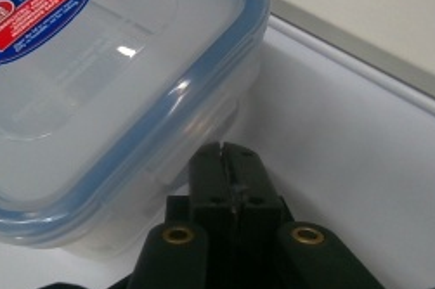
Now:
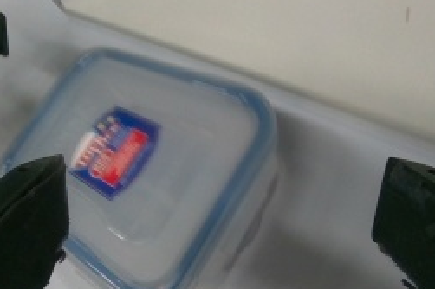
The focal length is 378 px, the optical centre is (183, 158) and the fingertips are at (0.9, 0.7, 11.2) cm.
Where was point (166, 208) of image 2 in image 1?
[77, 95]
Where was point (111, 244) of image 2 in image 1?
out of view
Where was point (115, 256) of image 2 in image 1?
out of view
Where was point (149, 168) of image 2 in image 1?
[64, 36]
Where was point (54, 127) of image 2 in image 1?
out of view
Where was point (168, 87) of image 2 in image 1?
out of view
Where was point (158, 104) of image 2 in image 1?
out of view
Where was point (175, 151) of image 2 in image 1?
[111, 19]
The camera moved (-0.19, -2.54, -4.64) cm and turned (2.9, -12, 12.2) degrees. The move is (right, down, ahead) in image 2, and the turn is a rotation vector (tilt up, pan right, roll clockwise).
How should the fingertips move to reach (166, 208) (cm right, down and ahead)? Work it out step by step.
Match in image 1: (77, 95)
Lens distortion: small
Without the rotation = (77, 95) rotated by (-2.9, 12, -12.2) degrees = (150, 131)
Disparity in y = 131 − 208 = -77 px
Pixels from centre = 131 − 158 = -27 px
Depth = (focal length × move down − pixels from centre × move ahead) / disparity = (378 × (-2.54) − (-27) × (-4.64)) / (-77) = (-960.12 − 125.28) / (-77) = -1085.4 / (-77) = 14.1 cm
Right of the camera = (x − centre x) × depth / focal length = (166 − 183) × 14.1 / 378 = -0.6 cm
Down from the camera = (y − centre y) × depth / focal length = (208 − 158) × 14.1 / 378 = 1.9 cm
Offset = (right, down, depth) − fingertips = (-0.6, 1.9, 14.1) − (0.9, 0.7, 11.2) = (-1.5, 1.2, 2.9) cm
Is that point where the fingertips would close? no
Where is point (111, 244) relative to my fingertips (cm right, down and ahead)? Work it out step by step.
Match in image 1: out of view, so can't triangulate
Depth ≈ 14.0 cm
Right of the camera = (x − centre x) × depth / focal length = (111 − 183) × 14.0 / 378 = -2.7 cm
Down from the camera = (y − centre y) × depth / focal length = (244 − 158) × 14.0 / 378 = 3.2 cm
Offset = (right, down, depth) − fingertips = (-2.7, 3.2, 14.0) − (0.9, 0.7, 11.2) = (-3.6, 2.5, 2.8) cm
Is that point where the fingertips would close? no
